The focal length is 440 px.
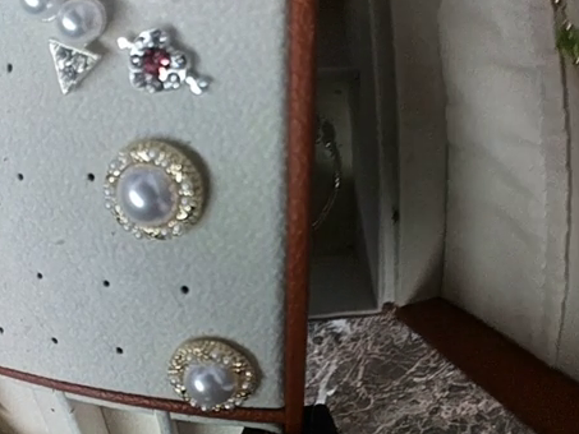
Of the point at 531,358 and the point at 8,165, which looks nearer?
the point at 8,165

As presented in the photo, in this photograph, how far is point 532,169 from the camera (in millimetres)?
104

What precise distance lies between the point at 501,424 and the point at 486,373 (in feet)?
0.592

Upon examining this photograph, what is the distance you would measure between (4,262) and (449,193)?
0.129 m

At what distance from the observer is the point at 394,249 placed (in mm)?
146

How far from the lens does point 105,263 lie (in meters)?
0.067

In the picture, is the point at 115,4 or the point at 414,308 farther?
the point at 414,308

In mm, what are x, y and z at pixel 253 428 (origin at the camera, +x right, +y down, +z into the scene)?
(-7, 42, 80)

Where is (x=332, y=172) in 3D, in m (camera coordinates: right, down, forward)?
(0.019, -0.020, 0.194)

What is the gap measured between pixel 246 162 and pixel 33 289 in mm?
47

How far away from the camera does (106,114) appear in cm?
5.9

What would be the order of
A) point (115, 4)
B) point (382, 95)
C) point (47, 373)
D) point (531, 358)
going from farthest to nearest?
point (382, 95) → point (531, 358) → point (47, 373) → point (115, 4)

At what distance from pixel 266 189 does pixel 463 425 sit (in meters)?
0.253

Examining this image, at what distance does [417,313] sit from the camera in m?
0.147

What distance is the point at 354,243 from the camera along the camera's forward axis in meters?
0.197

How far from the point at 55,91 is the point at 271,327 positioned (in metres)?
0.050

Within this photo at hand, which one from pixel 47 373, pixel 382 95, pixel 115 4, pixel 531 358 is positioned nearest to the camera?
pixel 115 4

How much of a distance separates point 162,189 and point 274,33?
1.05 inches

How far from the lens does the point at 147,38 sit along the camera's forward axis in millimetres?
55

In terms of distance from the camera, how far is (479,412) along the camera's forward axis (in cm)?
23.9

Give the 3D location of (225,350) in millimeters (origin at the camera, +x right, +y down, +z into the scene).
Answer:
(-11, 22, 70)

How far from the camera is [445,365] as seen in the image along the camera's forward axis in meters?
0.228

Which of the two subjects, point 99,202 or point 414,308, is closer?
point 99,202
